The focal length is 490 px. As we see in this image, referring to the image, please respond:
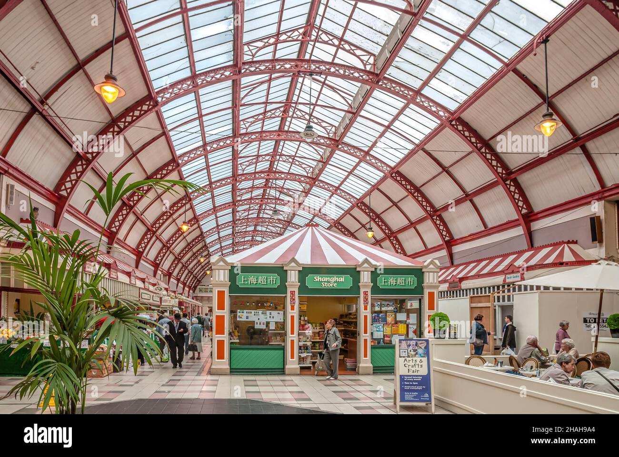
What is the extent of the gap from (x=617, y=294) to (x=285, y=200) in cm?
2408

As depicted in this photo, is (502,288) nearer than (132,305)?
No

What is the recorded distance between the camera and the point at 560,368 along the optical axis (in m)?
6.50

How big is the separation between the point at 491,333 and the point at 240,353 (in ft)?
26.2

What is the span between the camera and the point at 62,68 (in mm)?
11938

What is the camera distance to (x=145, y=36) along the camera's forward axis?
13.3 metres

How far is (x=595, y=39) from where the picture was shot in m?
11.8

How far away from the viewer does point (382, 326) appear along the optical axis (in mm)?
13898

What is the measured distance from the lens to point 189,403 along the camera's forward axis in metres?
8.86

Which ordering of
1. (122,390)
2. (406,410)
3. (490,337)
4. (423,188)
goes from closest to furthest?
(406,410)
(122,390)
(490,337)
(423,188)

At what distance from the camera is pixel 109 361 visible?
40.6 ft

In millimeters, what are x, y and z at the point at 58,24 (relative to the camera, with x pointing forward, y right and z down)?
(10648, -5450, -4446)

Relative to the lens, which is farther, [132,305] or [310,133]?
[310,133]

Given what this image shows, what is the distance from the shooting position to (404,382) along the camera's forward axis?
27.2 feet

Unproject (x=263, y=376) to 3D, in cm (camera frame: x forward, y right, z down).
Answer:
(1274, -121, 386)

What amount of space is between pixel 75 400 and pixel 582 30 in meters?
13.1

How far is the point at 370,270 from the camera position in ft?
45.0

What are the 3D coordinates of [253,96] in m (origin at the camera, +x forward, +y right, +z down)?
(20.98, -2.40, -5.64)

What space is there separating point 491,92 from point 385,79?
139 inches

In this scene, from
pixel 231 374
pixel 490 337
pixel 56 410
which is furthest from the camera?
pixel 490 337

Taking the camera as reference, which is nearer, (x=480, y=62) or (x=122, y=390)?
(x=122, y=390)

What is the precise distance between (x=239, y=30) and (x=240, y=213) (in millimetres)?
26810

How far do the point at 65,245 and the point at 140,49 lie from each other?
34.6 feet
